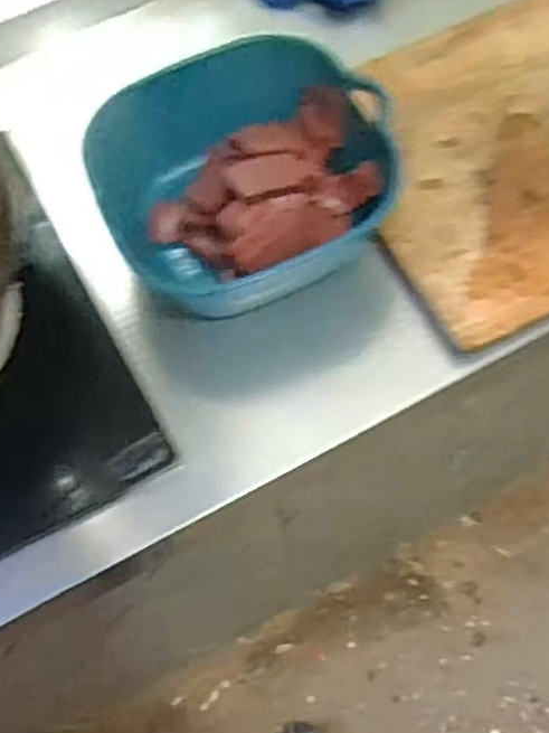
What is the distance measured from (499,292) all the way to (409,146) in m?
0.19

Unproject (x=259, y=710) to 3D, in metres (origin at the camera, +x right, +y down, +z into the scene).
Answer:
(-0.024, 0.580, 1.262)

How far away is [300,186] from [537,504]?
86.5 centimetres

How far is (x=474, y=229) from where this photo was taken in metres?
0.70

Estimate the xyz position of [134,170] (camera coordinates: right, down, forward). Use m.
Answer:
(-0.125, -0.174, 0.715)

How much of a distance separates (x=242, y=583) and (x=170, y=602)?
126 mm

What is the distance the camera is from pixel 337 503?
132.1 centimetres

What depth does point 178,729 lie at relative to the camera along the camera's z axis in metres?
1.26

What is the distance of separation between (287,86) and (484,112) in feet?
0.63

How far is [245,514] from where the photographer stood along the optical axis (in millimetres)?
1328

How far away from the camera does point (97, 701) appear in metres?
1.24

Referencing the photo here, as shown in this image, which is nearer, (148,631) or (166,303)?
(166,303)

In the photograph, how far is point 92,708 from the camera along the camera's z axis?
4.043 feet

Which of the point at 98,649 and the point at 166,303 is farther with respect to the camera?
the point at 98,649

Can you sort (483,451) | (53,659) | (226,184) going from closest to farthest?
1. (226,184)
2. (53,659)
3. (483,451)

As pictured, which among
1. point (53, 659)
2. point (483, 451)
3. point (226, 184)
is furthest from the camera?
point (483, 451)

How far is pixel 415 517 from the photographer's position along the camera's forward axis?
1.34 meters

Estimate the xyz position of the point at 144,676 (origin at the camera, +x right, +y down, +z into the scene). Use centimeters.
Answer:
(-22.0, 52.4, 126.8)

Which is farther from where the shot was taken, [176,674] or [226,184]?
[176,674]

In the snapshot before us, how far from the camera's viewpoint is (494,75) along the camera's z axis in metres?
0.78

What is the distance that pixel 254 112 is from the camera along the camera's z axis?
766mm

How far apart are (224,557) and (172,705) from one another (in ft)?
0.86

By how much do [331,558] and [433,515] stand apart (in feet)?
0.64
